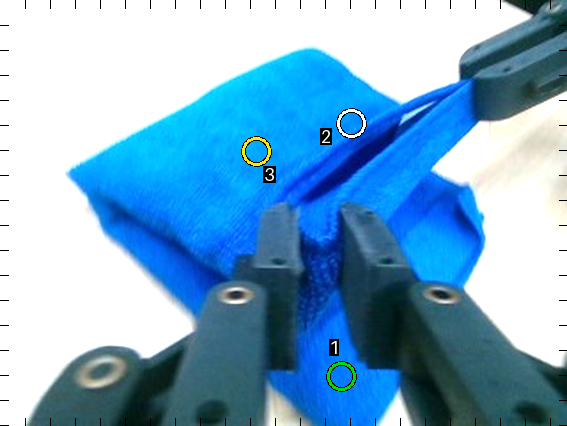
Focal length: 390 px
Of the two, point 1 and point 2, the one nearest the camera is point 1.
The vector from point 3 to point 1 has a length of 9.6 centimetres.
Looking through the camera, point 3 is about 16.7 centimetres away.
